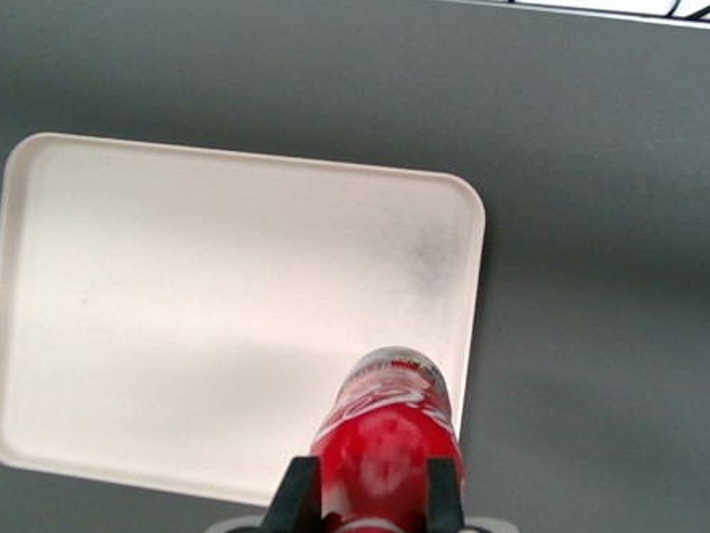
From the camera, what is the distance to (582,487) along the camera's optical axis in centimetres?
45.1

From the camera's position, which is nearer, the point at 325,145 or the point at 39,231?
the point at 325,145

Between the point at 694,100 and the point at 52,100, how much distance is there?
49.8cm

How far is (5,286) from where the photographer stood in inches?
20.47

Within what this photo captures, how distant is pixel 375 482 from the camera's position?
0.161 metres

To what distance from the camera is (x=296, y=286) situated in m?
0.484

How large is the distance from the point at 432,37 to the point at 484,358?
24.7 centimetres

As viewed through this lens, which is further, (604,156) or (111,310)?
(111,310)

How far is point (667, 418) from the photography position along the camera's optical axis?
44.2 centimetres

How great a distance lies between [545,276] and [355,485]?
0.331 meters

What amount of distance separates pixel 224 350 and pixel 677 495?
36.2cm

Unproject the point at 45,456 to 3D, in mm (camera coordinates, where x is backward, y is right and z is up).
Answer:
(-514, -249, -154)

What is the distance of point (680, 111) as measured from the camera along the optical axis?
0.442 m

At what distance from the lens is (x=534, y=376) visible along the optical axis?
1.499 ft

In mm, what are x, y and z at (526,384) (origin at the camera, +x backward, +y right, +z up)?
(-458, 129, -89)

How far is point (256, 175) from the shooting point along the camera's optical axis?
0.489 metres

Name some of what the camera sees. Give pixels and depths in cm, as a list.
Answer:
- tray (187, 304): 49.7 cm
- bottle (392, 448): 17.4 cm
